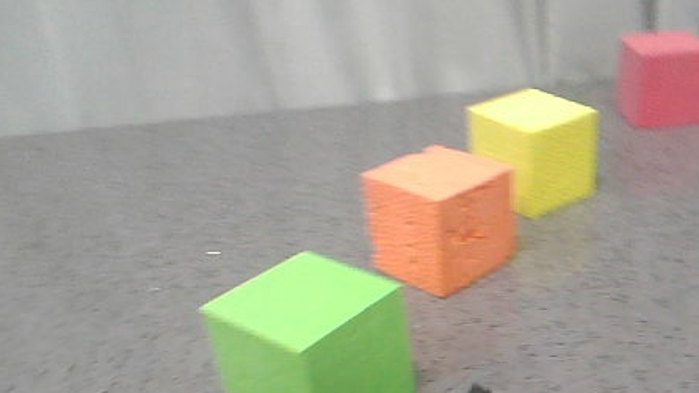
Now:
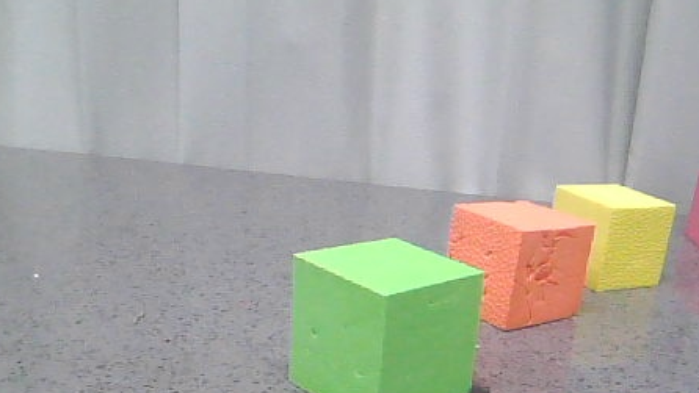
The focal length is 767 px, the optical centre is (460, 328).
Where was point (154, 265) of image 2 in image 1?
[72, 289]
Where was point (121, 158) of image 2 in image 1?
[12, 137]
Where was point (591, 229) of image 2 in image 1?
[508, 173]
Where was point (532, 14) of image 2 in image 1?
out of view
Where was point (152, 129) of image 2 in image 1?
[35, 98]
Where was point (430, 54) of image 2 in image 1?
out of view
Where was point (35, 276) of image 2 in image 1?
out of view
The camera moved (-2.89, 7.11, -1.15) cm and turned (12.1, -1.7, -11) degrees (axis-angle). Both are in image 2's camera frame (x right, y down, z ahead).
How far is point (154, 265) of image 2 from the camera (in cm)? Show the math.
Match in image 1: (72, 289)
Lens distortion: small
With the camera's turn undone = (72, 289) rotated by (-12.1, 1.7, 11) degrees = (98, 380)
Parallax in y = 380 - 265 = 115 px
Pixels from centre = 380 - 328 = 52 px
Depth = (focal length * move down - pixels from centre * move ahead) / parallax = (767 * 7.11 - 52 * (-1.15)) / 115 = (5453.37 - (-59.8)) / 115 = 5513.17 / 115 = 47.9 cm
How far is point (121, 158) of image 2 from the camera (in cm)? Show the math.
Match in image 1: (12, 137)
Lens distortion: small
With the camera's turn undone = (12, 137) rotated by (-12.1, 1.7, 11) degrees = (86, 229)
Parallax in y = 229 - 158 = 71 px
Pixels from centre = 229 - 328 = -99 px
Depth = (focal length * move down - pixels from centre * move ahead) / parallax = (767 * 7.11 - (-99) * (-1.15)) / 71 = (5453.37 - 113.85) / 71 = 5339.52 / 71 = 75.2 cm
